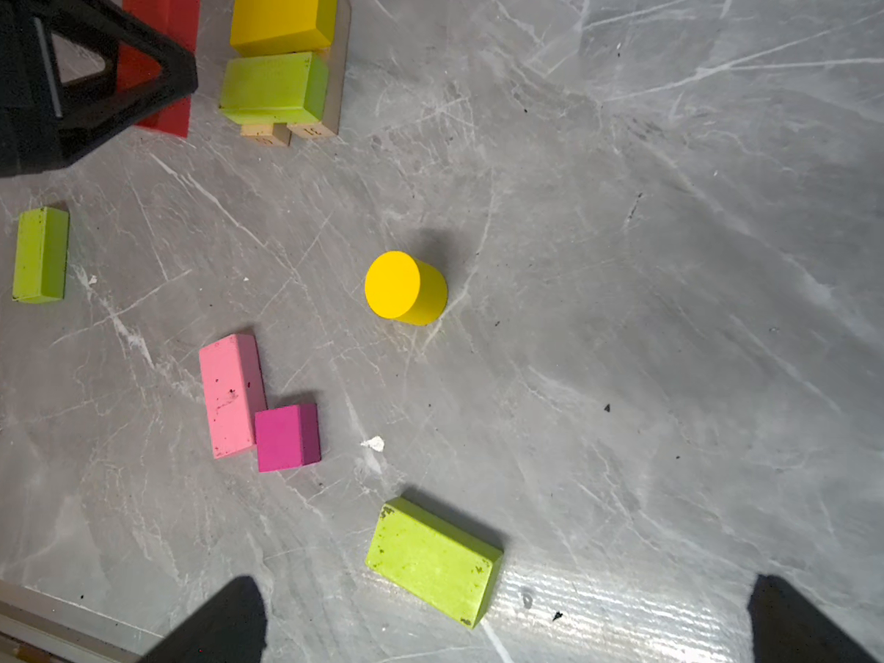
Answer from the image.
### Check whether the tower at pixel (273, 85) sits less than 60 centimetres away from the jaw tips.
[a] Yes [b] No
a

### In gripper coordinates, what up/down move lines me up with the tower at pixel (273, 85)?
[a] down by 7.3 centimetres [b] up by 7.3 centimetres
b

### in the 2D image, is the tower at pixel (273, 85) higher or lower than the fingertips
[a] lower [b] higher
b

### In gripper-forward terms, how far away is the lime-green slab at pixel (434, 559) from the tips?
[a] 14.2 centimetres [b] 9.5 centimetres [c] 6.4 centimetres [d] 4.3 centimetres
b

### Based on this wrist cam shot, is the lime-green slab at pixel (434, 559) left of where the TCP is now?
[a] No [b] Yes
b

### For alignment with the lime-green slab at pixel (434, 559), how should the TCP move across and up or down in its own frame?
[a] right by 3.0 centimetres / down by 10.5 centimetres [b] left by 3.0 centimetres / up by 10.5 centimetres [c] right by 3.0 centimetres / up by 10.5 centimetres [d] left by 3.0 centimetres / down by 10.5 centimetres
d

